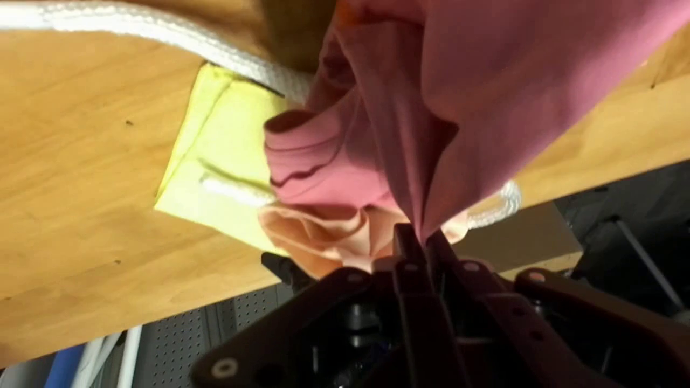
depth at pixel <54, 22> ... 0.204 m
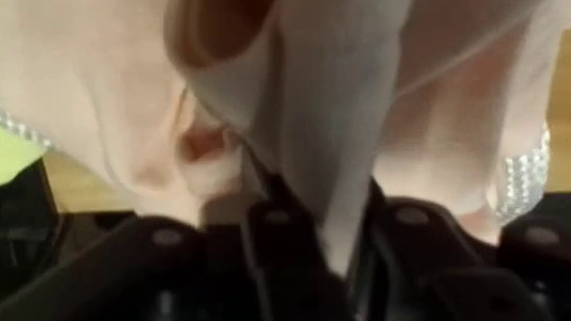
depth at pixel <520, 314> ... 0.103 m
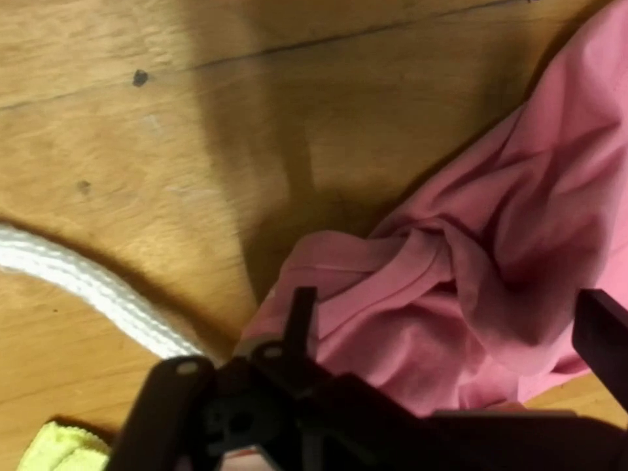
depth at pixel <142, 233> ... 0.200 m
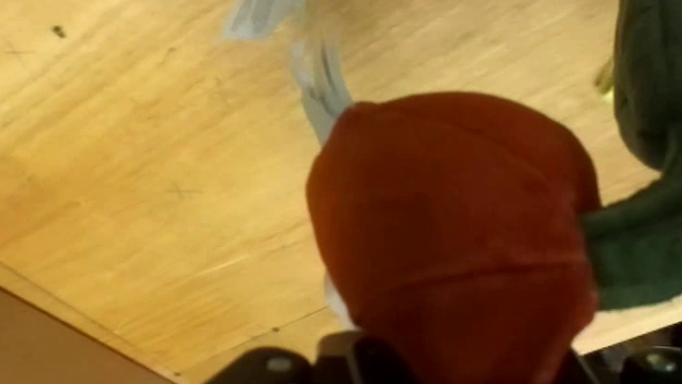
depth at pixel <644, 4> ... 0.161 m
